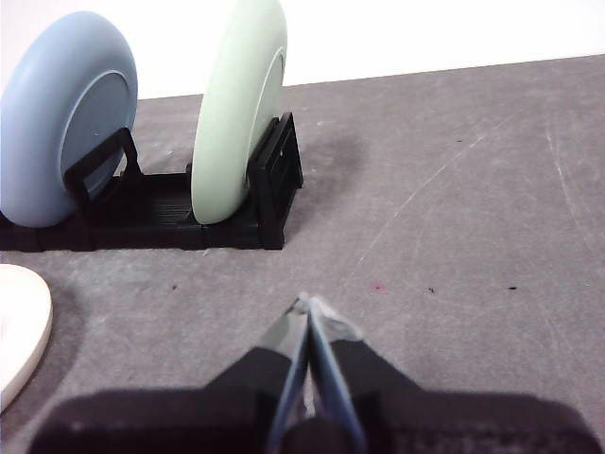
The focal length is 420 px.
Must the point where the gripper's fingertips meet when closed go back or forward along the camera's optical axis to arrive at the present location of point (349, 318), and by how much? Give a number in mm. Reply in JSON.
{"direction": "forward", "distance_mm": 154}

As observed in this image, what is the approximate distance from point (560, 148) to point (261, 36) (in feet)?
1.07

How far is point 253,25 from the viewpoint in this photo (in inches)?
11.12

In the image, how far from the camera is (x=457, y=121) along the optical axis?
1.736 feet

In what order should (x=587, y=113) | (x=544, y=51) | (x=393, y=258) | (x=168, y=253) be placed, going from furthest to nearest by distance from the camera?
(x=544, y=51) > (x=587, y=113) > (x=168, y=253) > (x=393, y=258)

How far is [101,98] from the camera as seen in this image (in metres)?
0.37

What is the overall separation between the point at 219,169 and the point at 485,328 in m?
0.20

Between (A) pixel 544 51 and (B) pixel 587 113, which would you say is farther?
(A) pixel 544 51

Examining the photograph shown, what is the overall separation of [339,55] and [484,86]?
0.24 meters

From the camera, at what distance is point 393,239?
0.35 metres

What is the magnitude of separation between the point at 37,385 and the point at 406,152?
15.55 inches

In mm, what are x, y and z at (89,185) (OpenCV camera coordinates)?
(-206, -37, 400)

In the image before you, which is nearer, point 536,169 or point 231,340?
point 231,340

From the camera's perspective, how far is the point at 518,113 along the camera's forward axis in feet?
1.72

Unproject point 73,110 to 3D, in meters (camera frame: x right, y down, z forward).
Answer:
(-0.184, -0.090, 0.333)

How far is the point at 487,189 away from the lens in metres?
0.39

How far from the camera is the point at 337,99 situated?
65.5 centimetres

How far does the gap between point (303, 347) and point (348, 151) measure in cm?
41.2

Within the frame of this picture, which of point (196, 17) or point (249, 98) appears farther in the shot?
point (196, 17)

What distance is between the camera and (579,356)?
0.791 feet

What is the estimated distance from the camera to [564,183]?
1.261 ft

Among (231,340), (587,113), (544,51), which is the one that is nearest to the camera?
(231,340)

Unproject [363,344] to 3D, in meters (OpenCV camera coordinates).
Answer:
(0.012, 0.027, 0.097)

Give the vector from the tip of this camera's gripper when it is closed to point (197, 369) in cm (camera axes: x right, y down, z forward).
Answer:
(-7.1, 6.4, 13.5)

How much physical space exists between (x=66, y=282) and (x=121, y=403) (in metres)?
0.36

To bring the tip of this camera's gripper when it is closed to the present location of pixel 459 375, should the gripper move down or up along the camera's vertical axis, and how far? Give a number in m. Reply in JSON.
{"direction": "down", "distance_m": 0.059}

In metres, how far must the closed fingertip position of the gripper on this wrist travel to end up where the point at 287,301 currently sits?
0.18
